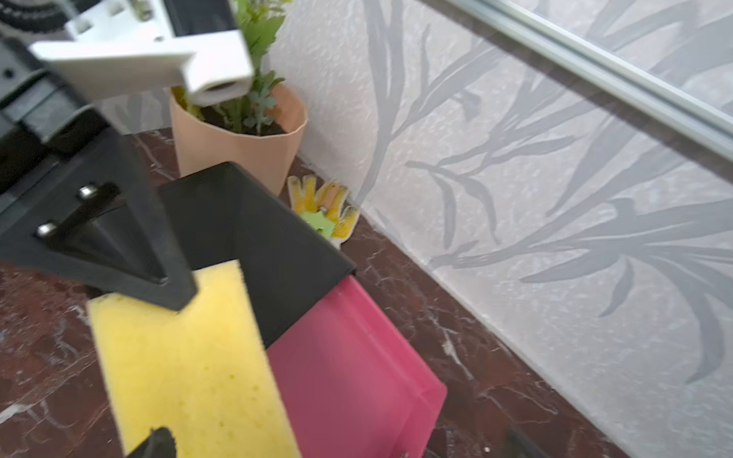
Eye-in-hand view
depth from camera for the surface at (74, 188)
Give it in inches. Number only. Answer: 5.1
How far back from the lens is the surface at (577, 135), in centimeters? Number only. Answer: 51.2
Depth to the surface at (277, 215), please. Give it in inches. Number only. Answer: 14.2
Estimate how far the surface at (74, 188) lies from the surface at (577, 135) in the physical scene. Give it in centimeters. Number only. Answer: 56.5
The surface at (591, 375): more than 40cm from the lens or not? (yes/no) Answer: yes
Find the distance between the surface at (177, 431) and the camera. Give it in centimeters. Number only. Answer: 13.6
